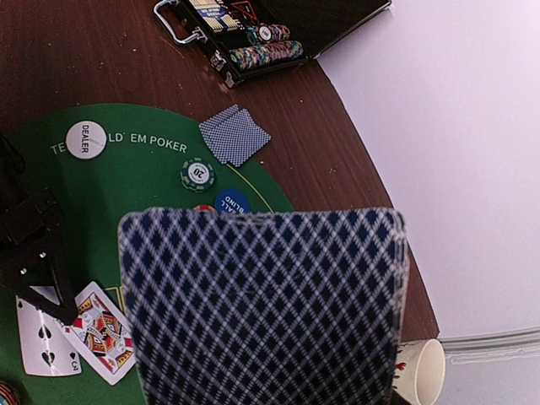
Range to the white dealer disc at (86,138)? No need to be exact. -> 10 inches
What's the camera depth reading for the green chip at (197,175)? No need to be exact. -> 13 inches
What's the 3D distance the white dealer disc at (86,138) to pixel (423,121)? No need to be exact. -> 22 inches
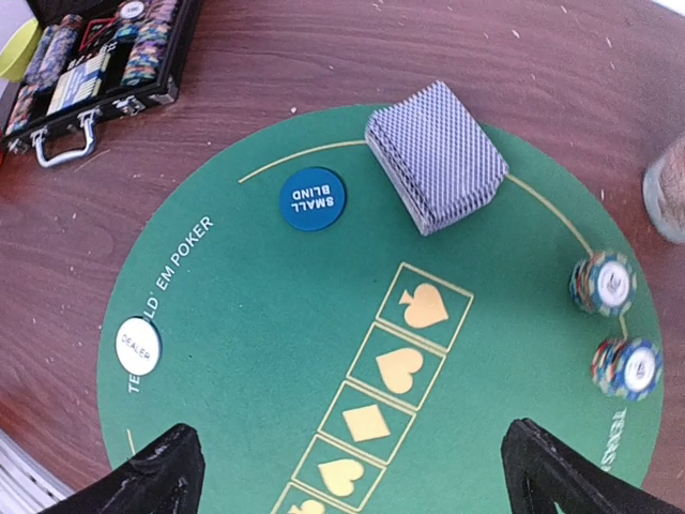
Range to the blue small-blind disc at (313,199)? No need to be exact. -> 10 inches
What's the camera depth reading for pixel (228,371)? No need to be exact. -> 10 inches
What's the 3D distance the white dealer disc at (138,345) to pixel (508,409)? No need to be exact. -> 11 inches
